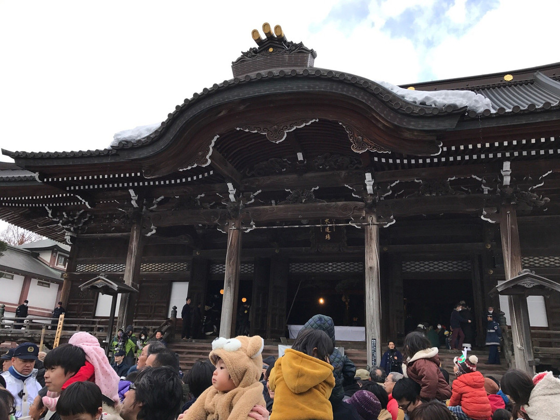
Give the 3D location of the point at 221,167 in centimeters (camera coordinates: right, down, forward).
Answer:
(-137, -101, 957)

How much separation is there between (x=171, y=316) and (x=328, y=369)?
1056cm

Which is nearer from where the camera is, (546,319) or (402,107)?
(402,107)

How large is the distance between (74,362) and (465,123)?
737 centimetres

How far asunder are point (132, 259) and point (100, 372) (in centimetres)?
824

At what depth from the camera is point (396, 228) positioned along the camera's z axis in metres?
12.4

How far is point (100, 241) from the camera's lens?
15052 millimetres

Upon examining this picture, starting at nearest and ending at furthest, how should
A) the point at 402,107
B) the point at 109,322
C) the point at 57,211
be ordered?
the point at 402,107
the point at 109,322
the point at 57,211

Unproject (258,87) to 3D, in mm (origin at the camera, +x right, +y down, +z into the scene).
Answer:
(-446, -2516, 8305)

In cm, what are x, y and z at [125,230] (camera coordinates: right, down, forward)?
(-542, 72, 1426)

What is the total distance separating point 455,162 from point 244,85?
478cm

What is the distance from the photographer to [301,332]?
267 cm

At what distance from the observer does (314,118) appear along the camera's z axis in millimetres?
8335

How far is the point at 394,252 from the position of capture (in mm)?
12404

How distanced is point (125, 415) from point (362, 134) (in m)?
6.81

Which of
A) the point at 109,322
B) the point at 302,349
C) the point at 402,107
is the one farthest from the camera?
the point at 109,322

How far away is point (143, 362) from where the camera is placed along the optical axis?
4439mm

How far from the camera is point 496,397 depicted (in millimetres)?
4323

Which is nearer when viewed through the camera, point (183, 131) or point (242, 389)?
point (242, 389)

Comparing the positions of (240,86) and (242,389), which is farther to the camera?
(240,86)

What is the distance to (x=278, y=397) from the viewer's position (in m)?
2.30

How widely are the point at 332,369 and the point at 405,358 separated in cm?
486

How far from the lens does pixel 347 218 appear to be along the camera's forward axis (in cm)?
969
